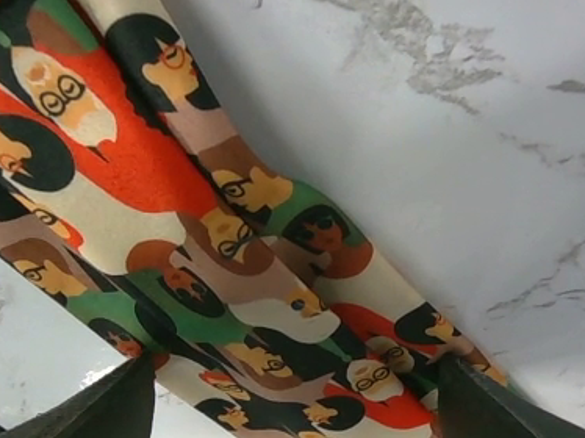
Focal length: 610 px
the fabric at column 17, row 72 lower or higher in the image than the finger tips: Higher.
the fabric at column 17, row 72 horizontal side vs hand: Left.
